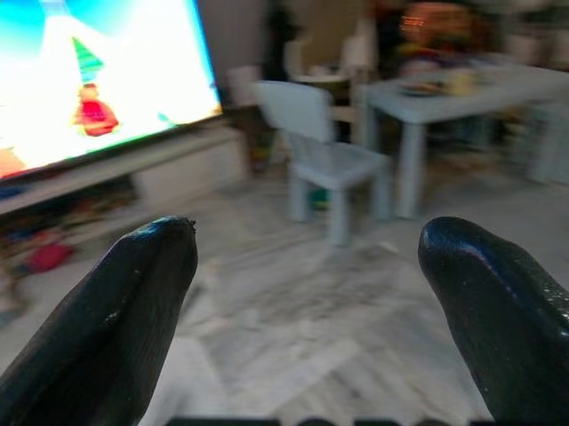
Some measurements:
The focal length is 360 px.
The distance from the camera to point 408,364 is 0.92 meters.
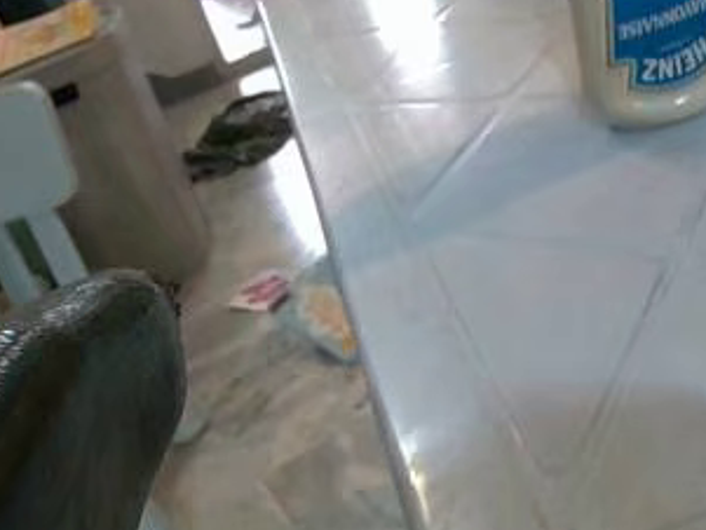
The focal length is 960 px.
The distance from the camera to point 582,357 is 0.25 meters.
